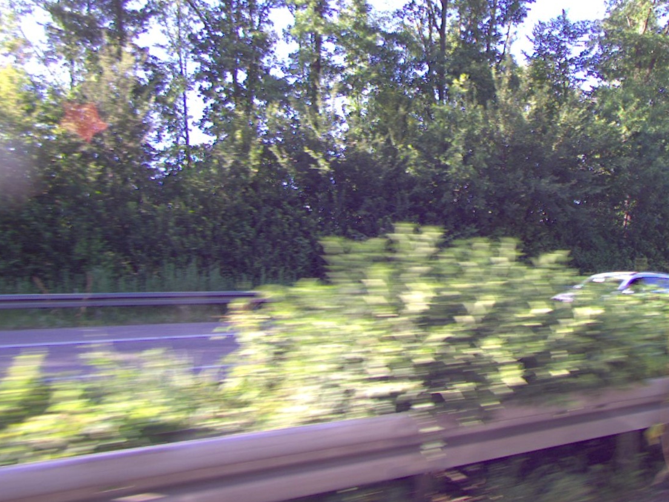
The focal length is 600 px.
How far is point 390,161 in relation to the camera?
873 inches

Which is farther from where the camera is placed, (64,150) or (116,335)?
(64,150)

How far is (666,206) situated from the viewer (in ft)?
93.6

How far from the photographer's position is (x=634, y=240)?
27.1 metres

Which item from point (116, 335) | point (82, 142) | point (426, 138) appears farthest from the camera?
point (426, 138)

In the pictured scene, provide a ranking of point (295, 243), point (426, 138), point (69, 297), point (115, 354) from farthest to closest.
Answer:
1. point (426, 138)
2. point (295, 243)
3. point (69, 297)
4. point (115, 354)

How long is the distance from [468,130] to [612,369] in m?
20.2

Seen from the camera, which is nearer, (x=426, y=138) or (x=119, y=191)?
(x=119, y=191)

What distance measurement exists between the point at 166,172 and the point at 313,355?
13.6 m

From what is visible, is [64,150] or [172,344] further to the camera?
[64,150]

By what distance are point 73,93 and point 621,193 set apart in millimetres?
21139

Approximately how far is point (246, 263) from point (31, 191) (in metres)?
6.11

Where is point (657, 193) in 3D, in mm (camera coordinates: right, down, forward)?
(14668, -2507, 25708)

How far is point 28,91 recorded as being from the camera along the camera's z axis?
18969mm

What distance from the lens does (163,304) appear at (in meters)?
16.5

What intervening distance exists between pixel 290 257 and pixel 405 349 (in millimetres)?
17060

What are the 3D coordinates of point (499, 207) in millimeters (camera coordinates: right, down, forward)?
(6793, -1723, 23841)

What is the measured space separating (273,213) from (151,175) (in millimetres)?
5810

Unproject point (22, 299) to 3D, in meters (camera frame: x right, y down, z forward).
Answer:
(-7.21, 1.08, 14.72)

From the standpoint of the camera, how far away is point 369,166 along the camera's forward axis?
68.2 feet

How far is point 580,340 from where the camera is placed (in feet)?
9.64

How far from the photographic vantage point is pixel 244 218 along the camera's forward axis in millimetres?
19386

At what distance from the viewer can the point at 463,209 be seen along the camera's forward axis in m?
23.0
